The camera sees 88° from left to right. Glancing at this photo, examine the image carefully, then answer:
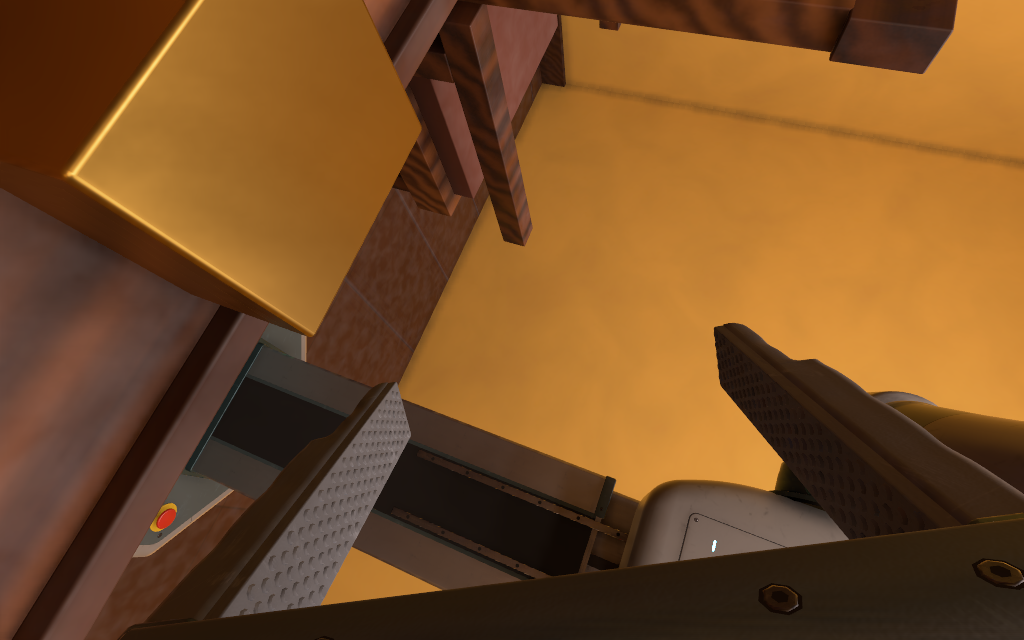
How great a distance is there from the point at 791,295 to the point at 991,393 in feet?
2.305

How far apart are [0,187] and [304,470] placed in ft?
0.333

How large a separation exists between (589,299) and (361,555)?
1303mm

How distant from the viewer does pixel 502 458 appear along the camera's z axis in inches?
32.52

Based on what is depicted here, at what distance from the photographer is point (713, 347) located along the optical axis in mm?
2034

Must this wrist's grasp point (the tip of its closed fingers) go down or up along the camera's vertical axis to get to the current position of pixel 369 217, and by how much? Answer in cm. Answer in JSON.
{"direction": "up", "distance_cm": 6.0}

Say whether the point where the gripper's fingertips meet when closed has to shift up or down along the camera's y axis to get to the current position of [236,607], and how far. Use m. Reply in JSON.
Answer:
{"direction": "down", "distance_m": 0.030}

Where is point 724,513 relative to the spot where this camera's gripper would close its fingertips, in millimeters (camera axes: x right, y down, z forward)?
(219, 190, 384)

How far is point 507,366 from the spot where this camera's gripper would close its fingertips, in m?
1.929

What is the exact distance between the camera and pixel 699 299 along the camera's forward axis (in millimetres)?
2118

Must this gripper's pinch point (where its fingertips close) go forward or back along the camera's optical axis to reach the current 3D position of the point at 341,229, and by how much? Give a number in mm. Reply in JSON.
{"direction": "back", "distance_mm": 33}

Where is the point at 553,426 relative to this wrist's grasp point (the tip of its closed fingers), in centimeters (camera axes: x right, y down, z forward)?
(14.0, 37.8, 180.1)

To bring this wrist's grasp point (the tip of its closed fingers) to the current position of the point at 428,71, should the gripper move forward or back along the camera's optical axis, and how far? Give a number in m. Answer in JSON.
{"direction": "forward", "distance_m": 0.394}

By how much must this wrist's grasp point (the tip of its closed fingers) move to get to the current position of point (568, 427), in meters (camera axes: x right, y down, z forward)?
(0.196, 0.379, 1.791)

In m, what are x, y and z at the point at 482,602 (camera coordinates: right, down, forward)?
(-0.004, 0.038, 0.072)

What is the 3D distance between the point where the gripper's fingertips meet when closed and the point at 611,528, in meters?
0.635

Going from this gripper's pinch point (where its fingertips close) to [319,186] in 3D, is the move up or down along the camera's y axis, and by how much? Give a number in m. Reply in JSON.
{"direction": "up", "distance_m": 0.064}

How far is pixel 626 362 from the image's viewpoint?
206.2 cm

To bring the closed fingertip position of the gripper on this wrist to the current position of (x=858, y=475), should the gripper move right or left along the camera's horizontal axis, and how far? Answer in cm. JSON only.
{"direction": "right", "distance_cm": 5.2}

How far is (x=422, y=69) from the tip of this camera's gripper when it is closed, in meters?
0.514
